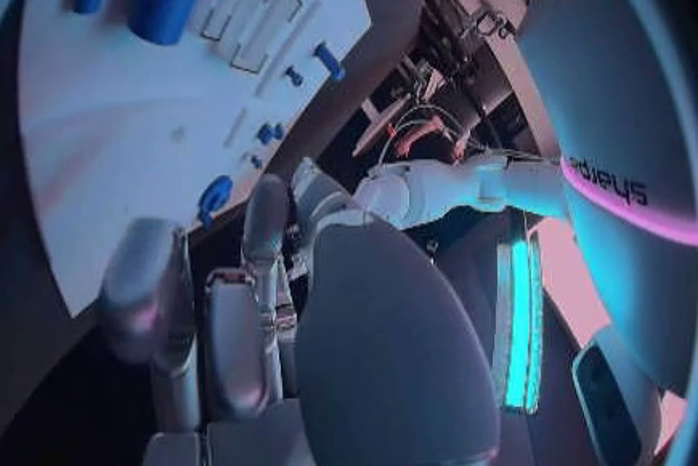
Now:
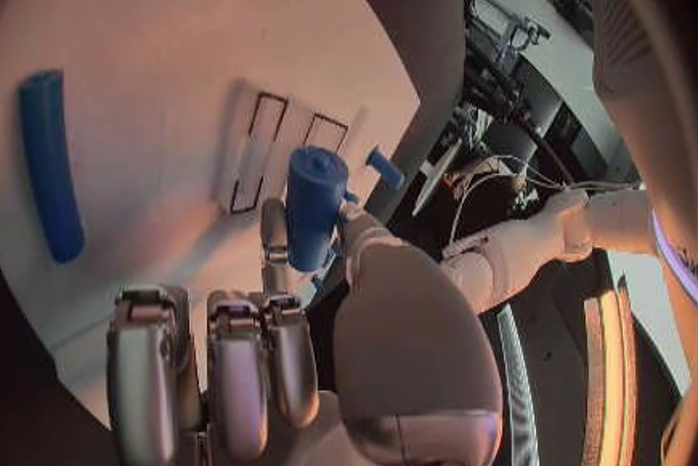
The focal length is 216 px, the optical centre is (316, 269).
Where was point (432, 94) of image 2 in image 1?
[384, 26]
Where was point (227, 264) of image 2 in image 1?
[182, 95]
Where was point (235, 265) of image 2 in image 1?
[188, 101]
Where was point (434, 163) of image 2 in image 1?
[380, 109]
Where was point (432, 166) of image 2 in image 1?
[377, 112]
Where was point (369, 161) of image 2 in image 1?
[318, 52]
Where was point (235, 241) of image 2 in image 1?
[193, 73]
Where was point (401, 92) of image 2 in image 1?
[354, 7]
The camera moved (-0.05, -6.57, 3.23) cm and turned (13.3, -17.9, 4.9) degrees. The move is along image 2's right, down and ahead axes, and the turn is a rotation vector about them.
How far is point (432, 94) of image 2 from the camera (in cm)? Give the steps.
Same point in image 1: (384, 26)
Lens distortion: too large to triangulate
Depth ≈ 26.9 cm
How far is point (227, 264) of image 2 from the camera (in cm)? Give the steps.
Same point in image 1: (182, 95)
Lens distortion: too large to triangulate
Depth ≈ 15.2 cm
